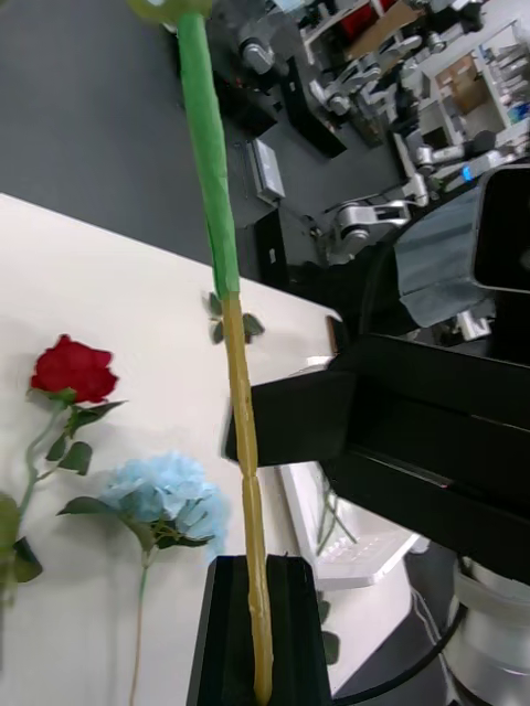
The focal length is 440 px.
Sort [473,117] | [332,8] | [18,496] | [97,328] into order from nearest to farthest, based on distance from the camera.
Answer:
[18,496] < [97,328] < [332,8] < [473,117]

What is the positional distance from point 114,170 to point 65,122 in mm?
230

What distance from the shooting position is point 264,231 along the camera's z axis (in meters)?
2.407

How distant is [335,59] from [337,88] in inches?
55.72

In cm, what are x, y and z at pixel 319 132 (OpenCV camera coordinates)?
(46.9, -182.0, 354.8)

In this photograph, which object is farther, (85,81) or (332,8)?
(332,8)

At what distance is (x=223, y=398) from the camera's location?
701 millimetres

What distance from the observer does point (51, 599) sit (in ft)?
1.363

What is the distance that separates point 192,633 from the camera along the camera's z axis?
1.712ft

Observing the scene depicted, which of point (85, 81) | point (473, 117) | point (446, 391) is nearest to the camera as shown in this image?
point (446, 391)

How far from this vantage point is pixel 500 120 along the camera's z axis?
467.4 cm

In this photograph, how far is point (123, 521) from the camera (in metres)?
0.462

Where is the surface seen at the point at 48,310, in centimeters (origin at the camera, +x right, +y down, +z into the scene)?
(-25.5, -5.1, 51.1)

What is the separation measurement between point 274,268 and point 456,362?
2.189 meters

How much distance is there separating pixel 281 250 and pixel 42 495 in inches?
78.72

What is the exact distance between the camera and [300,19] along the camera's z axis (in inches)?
89.34

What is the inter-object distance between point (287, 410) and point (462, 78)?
6056 mm

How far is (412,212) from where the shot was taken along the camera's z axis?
6.946 feet

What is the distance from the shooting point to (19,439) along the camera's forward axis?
1.444 ft

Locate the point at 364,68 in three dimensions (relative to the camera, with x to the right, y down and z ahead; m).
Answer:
(0.822, -2.293, 3.447)

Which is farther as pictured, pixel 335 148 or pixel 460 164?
pixel 335 148

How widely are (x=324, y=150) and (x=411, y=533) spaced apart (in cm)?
361.9

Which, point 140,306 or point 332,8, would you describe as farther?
point 332,8
